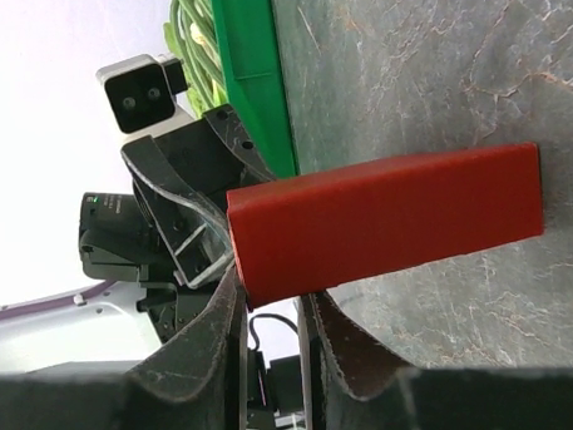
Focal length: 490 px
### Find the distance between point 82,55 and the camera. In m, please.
0.743 meters

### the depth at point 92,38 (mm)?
740 millimeters

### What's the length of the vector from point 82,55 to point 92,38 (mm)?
31 millimeters

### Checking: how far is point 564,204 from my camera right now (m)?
0.119 meters

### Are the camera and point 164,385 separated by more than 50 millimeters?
yes

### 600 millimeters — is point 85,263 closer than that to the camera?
yes

